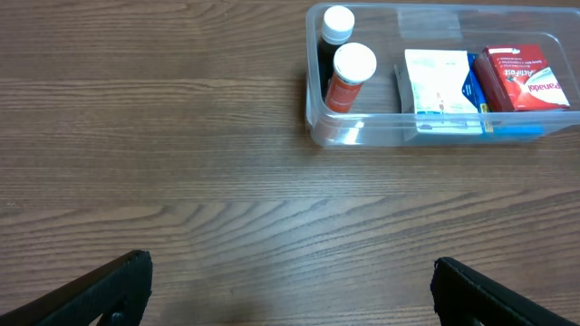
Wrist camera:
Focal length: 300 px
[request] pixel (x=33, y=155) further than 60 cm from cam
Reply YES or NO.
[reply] NO.
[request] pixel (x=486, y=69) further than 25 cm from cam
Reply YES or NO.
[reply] YES.
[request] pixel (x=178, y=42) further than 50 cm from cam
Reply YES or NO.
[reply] NO.
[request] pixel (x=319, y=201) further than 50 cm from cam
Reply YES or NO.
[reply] NO.
